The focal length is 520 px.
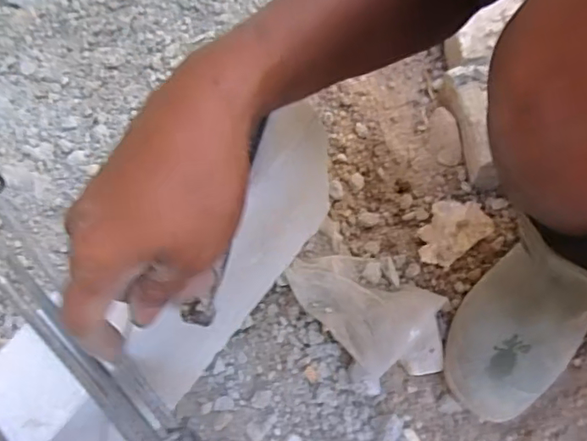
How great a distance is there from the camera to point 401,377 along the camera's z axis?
525 millimetres

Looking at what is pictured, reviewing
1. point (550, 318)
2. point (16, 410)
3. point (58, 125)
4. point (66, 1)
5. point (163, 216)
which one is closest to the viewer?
point (163, 216)

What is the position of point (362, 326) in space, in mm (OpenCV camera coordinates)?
(71, 109, 536)

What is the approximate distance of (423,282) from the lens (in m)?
0.573

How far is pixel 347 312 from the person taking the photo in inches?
21.41

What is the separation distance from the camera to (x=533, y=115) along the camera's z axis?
0.608ft

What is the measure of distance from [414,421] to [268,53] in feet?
1.325

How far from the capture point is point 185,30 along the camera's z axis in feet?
2.604

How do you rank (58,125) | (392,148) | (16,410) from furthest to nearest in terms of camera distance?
(58,125), (392,148), (16,410)

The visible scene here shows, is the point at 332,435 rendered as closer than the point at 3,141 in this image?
Yes

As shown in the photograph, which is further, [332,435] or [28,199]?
[28,199]

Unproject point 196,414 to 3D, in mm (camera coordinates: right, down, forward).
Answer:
(-97, 193, 522)

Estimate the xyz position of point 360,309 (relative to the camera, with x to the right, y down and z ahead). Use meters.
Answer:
(0.069, 0.092, 0.543)

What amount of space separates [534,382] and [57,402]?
1.314 ft

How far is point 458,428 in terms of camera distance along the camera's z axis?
0.510m

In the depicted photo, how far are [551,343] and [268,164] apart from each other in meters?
0.317

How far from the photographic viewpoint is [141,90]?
73.8 centimetres

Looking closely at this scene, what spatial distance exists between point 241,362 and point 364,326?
5.19 inches

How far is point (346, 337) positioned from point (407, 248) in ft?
0.427

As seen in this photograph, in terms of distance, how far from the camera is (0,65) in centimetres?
79.4

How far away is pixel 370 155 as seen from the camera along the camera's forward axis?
0.658 metres

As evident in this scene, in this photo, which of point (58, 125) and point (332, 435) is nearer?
point (332, 435)

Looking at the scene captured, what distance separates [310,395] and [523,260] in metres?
0.253
